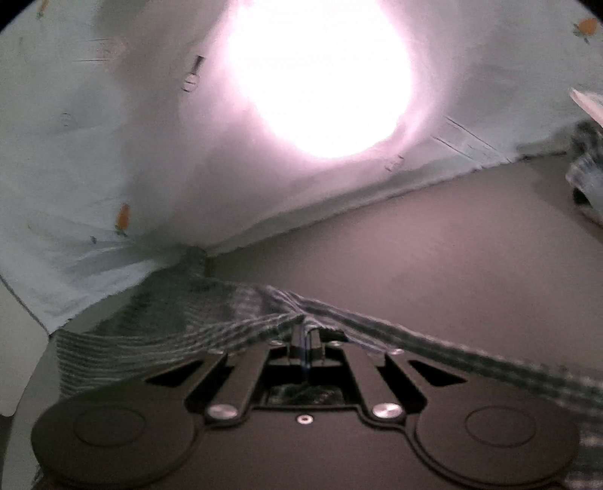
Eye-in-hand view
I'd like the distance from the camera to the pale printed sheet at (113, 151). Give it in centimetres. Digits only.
31.6

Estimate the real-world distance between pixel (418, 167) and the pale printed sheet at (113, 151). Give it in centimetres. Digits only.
44.5

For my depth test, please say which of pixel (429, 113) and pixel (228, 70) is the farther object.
pixel (429, 113)

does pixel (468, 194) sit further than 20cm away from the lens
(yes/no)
yes

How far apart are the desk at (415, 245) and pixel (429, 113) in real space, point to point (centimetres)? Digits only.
17.7

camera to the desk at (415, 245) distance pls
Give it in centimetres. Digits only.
28.9

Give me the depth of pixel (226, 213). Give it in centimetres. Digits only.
40.5

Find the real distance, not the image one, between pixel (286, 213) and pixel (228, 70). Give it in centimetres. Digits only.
22.0

